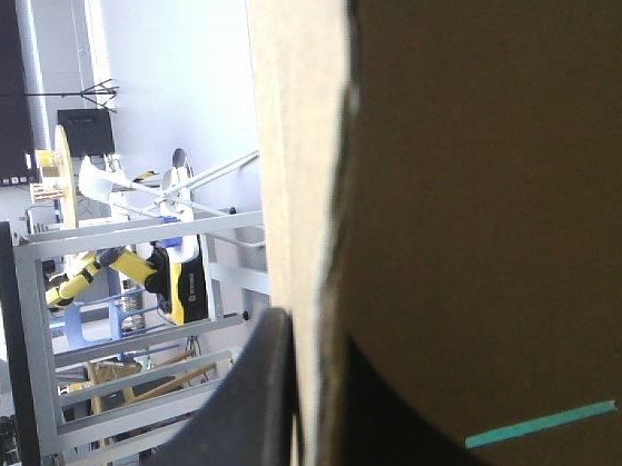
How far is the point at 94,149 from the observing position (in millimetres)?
4299

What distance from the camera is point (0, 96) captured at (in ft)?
13.05

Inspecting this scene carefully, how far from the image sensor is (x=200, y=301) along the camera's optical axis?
2884mm

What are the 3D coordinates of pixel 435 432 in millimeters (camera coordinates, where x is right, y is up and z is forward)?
(16, -25, 73)

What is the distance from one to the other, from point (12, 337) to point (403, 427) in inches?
44.71

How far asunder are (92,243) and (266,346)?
3.835 ft

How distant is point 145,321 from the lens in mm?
3679

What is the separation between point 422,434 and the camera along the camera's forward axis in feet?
0.24

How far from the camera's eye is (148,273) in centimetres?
271.8

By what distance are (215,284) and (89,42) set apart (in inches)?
104.79

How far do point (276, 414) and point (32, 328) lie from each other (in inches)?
45.22

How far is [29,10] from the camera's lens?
13.306 ft

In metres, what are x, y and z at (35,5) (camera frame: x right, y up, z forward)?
(-2.106, 1.745, 4.092)

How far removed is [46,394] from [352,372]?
119.1cm

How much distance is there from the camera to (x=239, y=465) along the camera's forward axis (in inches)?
2.56

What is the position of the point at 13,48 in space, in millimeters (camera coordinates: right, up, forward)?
(-2217, 1381, 4014)

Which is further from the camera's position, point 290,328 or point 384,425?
point 290,328

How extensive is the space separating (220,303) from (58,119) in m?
2.30

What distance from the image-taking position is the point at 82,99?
4302 mm
